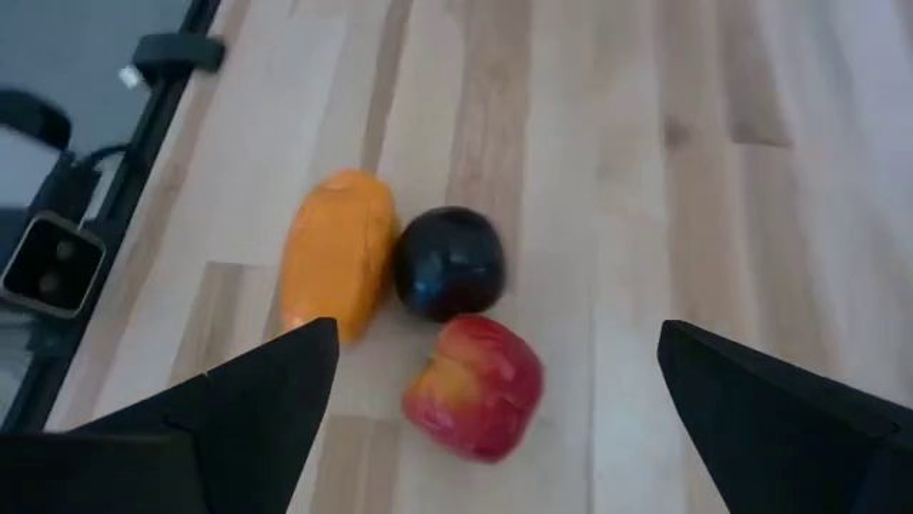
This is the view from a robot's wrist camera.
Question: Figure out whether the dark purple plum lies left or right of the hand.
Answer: Left.

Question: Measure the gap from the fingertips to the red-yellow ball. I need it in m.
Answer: Around 0.091 m, I'd say.

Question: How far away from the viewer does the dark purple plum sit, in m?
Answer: 0.214 m from the camera.

